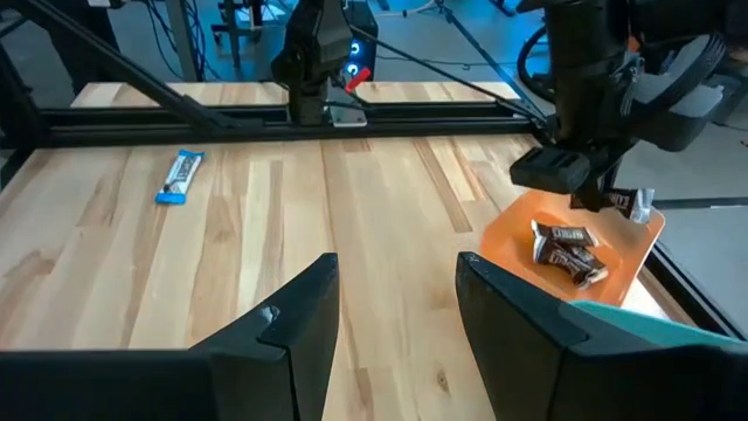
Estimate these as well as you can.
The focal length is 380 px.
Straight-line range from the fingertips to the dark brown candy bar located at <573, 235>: 37.2 centimeters.
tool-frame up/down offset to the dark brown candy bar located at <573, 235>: Down by 11.9 centimeters.
